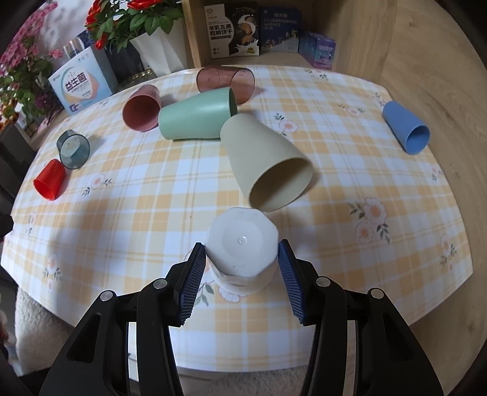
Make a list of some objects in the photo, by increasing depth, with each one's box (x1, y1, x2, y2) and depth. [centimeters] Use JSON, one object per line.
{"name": "beige cup", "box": [220, 114, 313, 211], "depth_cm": 14.5}
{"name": "green cup", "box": [158, 87, 238, 140], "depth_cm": 21.5}
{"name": "transparent brown cup", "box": [196, 66, 255, 104], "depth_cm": 28.0}
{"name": "red cup", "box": [122, 84, 161, 132], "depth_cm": 29.5}

